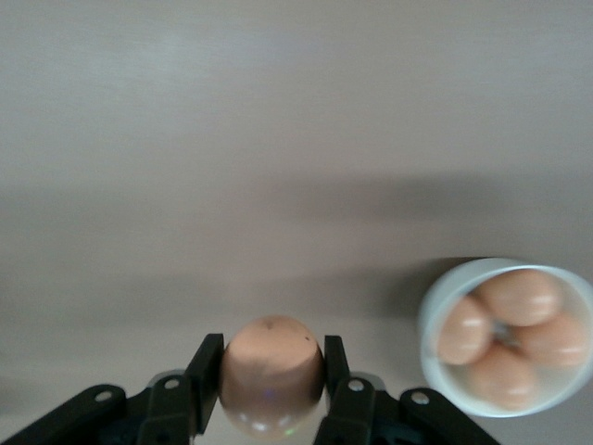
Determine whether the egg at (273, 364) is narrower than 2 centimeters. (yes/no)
No.

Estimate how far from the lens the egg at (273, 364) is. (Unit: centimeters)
13.8

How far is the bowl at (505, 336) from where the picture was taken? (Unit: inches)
10.1

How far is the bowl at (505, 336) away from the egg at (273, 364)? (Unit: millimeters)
201

